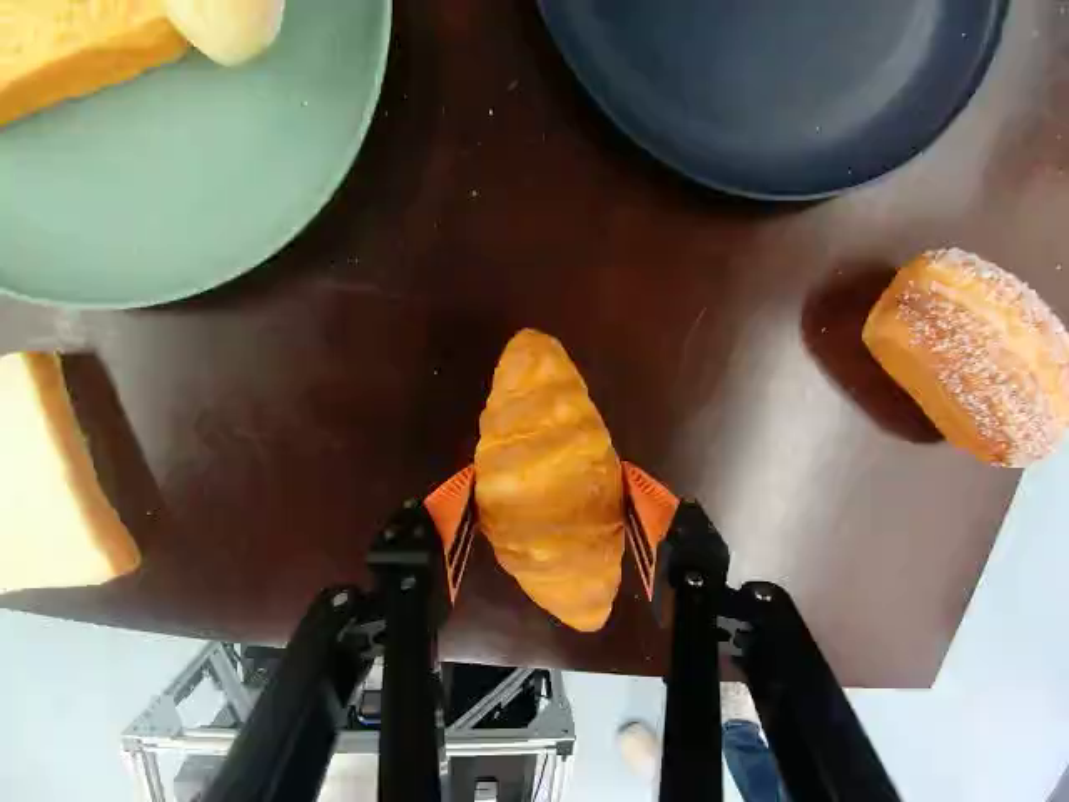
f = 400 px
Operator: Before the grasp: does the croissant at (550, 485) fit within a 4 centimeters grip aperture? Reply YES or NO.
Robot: NO
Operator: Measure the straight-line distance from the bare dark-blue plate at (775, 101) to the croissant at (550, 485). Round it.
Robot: Approx. 22 centimeters
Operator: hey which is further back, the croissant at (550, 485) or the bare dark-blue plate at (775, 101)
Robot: The bare dark-blue plate
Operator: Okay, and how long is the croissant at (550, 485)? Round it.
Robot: Approx. 13 centimeters
